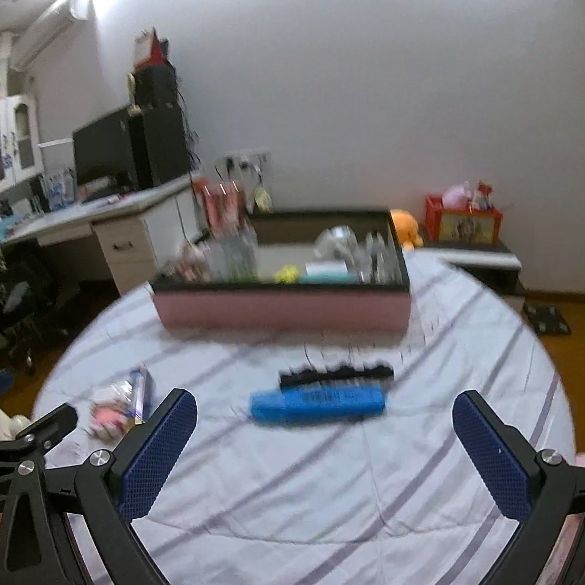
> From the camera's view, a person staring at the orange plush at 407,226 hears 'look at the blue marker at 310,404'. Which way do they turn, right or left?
left
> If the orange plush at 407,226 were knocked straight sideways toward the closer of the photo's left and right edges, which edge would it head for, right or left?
right
